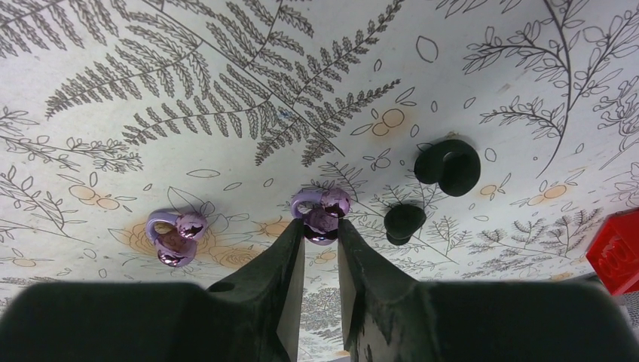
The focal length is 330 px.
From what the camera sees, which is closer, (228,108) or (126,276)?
(228,108)

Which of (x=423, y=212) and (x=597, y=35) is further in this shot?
(x=423, y=212)

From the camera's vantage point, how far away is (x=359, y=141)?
125 millimetres

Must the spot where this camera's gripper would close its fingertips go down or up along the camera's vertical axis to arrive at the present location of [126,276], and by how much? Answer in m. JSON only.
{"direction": "down", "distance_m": 0.036}

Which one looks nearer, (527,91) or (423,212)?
(527,91)

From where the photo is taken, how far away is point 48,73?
0.089m

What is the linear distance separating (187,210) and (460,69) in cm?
12.4

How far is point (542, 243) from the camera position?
0.228m

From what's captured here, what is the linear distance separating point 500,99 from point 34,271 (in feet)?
0.787

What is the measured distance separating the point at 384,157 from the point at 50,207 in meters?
0.141

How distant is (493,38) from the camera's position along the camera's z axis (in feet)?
0.318

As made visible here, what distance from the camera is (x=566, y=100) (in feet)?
0.396

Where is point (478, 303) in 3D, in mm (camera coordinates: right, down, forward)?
(15, 12, 32)

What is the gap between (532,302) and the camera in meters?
0.032

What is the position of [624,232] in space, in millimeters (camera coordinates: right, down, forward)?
(183, 29, 195)

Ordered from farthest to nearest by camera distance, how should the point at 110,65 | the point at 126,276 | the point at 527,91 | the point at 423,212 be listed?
the point at 126,276 > the point at 423,212 > the point at 527,91 > the point at 110,65

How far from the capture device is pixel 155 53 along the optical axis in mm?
88

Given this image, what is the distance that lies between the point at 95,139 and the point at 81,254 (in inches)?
3.54

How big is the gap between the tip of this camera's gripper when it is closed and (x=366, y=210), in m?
0.028

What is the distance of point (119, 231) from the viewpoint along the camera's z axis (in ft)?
0.504

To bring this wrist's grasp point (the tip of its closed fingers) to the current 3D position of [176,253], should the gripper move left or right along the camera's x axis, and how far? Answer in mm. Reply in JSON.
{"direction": "left", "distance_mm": 66}

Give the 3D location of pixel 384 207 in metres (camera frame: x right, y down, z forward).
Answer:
(0.031, 0.012, 0.165)

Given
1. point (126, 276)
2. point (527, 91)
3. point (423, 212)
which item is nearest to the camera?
point (527, 91)

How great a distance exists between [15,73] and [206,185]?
6.6 centimetres

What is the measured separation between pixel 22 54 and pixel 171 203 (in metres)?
0.072

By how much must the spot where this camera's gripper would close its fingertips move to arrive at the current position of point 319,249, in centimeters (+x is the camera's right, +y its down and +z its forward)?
(-0.1, 2.0, 4.3)

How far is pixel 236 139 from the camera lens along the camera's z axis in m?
0.117
